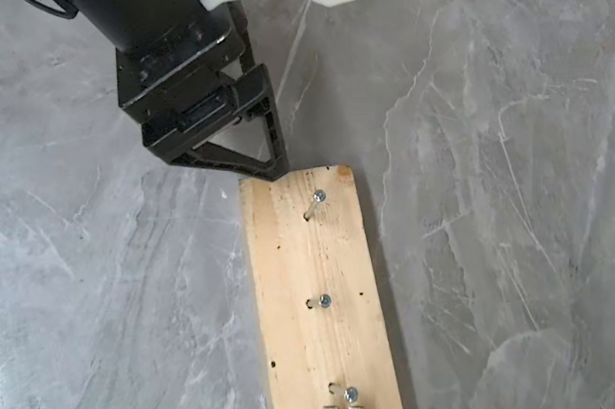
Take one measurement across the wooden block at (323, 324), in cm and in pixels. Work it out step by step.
Actual span ≈ 7.8 cm
Opposite edges: (261, 334), (382, 315)
Span in pixels = √((382 - 261)² + (334 - 315)²) = 122 px
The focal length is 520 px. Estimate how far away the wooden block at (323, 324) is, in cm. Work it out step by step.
Depth = focal length × actual span / span in pixels = 520 × 7.8 / 122 = 33.2 cm
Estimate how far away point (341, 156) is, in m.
0.408
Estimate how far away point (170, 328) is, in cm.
34.0
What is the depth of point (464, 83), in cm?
46.0
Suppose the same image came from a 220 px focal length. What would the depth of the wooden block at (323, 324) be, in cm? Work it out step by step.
Depth = focal length × actual span / span in pixels = 220 × 7.8 / 122 = 14.1 cm
